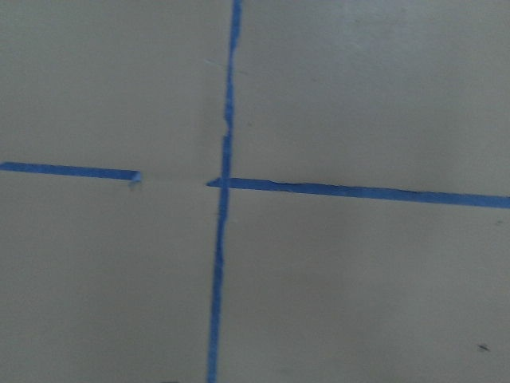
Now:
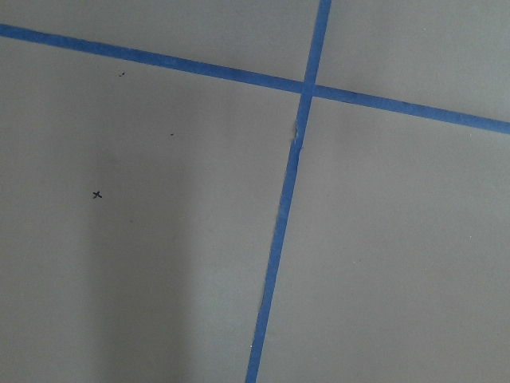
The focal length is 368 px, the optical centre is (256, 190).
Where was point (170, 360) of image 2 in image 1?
out of view
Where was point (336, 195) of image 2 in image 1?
out of view
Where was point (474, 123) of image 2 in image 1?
out of view
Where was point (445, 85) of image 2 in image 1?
out of view
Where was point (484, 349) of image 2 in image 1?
out of view
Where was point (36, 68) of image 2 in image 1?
[405, 223]
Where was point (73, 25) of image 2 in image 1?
[439, 180]
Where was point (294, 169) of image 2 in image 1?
out of view
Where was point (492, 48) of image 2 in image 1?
out of view
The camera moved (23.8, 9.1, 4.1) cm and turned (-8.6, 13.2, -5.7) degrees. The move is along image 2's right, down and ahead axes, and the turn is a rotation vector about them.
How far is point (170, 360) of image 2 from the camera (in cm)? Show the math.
Match in image 1: out of view, so can't triangulate
Depth by eye ≈ 34.7 cm
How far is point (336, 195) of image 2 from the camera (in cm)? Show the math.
Match in image 1: out of view, so can't triangulate
Depth by eye ≈ 33.6 cm
